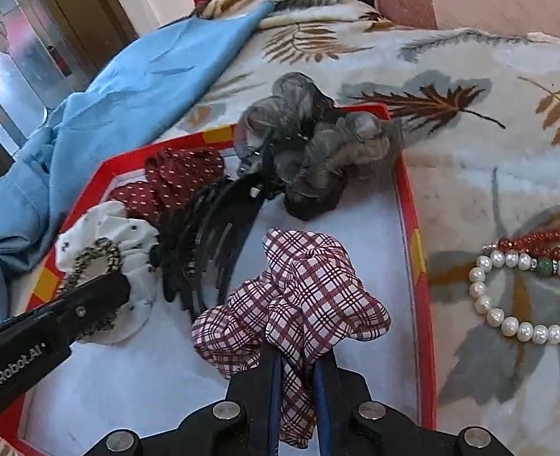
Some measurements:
How much distance separates the camera from the red-rimmed tray near (410, 227)? A rough figure will do. Write numbers in words.
Answer: seventeen centimetres
How much distance separates the camera from the point at (413, 298)? A rough figure will do. Write numbers in words.
Answer: sixteen centimetres
How much distance separates the camera from the plaid scrunchie near (296, 298)? A rough figure will do. Write numbers in words.
Answer: twelve centimetres
How much distance separates the camera from the point at (29, 188)? A rough figure will do. Write numbers in words.
Answer: thirty-two centimetres
How much distance separates the camera from the point at (194, 52)? A rough figure will do. Write numbers in words.
Answer: fifty centimetres
How much distance separates the camera from the point at (432, 3)? A rough figure will do. Write numbers in words.
Answer: forty-one centimetres
Please report the distance between the lens and the point at (337, 347). A rough figure will do. Write numbers in words.
Answer: sixteen centimetres
Guess how far the point at (253, 214) is from the lens. A rough figure will do. Write numbers in words.
Answer: twenty-two centimetres
